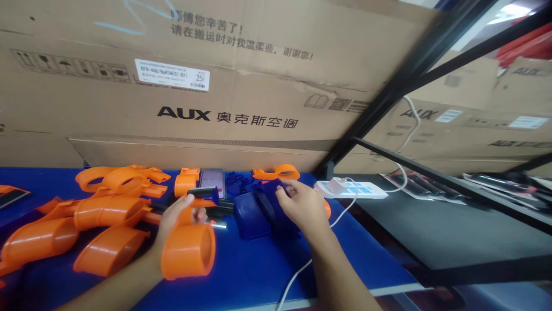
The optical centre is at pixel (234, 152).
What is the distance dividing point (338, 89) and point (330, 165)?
0.340 metres

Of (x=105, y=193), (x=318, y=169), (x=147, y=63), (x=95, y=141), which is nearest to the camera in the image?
(x=147, y=63)

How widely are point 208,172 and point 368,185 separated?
59.4 centimetres

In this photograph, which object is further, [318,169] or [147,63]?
[318,169]

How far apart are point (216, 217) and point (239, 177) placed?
18.5 cm

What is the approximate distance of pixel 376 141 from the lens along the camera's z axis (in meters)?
0.489

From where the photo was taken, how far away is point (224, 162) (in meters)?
0.527

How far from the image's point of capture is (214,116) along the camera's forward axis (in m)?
0.372

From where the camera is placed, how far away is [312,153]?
0.502 m

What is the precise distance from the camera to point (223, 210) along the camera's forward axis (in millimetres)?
353

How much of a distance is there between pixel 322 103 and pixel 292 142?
163 millimetres

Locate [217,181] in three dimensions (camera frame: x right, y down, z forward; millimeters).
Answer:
(-59, 135, 491)

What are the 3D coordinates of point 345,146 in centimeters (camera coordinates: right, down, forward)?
(37.9, -2.8, 47.0)

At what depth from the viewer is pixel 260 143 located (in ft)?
1.483

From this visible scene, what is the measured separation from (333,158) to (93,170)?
75.9cm

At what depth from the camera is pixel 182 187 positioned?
352mm

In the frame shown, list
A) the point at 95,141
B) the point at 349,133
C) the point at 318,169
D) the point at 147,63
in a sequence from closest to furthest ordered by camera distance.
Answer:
the point at 147,63 → the point at 95,141 → the point at 349,133 → the point at 318,169

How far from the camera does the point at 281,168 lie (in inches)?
19.47

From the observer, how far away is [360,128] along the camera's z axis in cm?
42.5

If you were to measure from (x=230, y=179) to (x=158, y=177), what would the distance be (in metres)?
0.230

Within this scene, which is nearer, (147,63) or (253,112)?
(147,63)

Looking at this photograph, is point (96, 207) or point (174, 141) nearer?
point (96, 207)

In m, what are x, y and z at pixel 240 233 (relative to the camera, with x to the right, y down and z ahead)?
(0.014, 0.240, 0.311)
